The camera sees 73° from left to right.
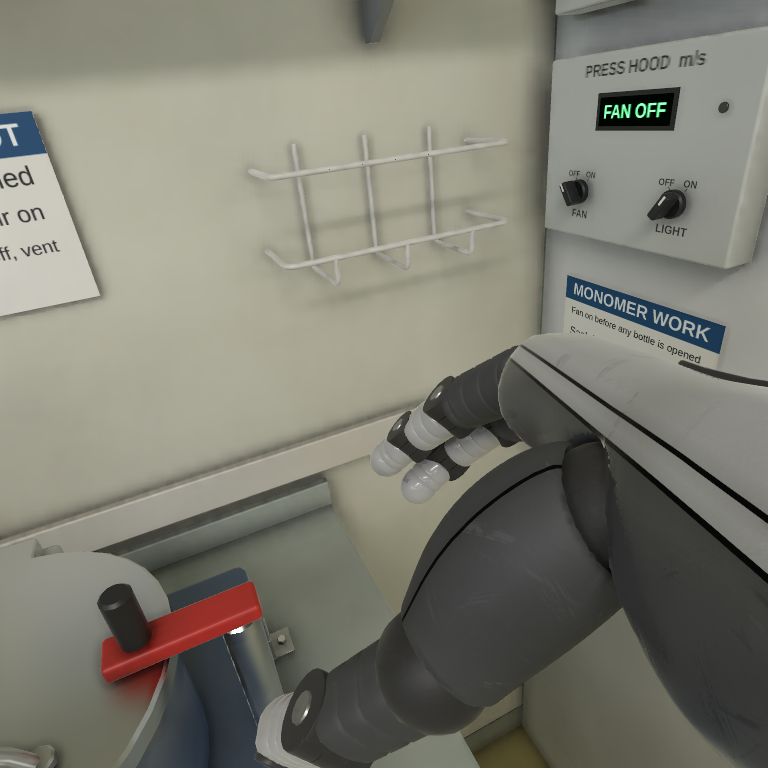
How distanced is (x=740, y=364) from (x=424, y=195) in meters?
0.376

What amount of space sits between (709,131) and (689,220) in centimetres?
7.3

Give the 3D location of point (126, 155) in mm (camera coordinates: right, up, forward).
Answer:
(-235, 209, 475)

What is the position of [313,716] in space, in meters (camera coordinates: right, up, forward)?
(-0.015, -0.070, 0.109)

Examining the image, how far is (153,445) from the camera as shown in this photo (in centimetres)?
59.6

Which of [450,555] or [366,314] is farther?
[366,314]

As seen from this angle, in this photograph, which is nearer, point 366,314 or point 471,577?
point 471,577

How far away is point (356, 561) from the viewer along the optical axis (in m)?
0.623

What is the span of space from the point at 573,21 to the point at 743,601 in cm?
68.8

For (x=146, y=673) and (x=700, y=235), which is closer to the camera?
(x=146, y=673)

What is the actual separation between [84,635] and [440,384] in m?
0.294

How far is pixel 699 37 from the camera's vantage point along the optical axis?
1.391 ft

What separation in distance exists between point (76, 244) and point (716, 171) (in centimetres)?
56.9

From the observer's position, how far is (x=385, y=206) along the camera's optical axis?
0.597 metres

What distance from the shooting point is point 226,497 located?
646 millimetres

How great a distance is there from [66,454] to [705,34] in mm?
736

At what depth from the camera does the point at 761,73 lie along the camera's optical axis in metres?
0.390

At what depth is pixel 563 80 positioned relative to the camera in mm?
560

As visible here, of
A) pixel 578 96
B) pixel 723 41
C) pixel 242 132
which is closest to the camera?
pixel 723 41

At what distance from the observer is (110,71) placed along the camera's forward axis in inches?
17.56

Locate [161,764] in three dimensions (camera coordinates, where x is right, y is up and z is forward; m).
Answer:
(-0.127, -0.218, 0.298)

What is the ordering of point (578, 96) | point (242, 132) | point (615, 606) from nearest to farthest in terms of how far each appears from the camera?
point (615, 606) → point (242, 132) → point (578, 96)

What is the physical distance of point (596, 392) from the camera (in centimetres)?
9.1
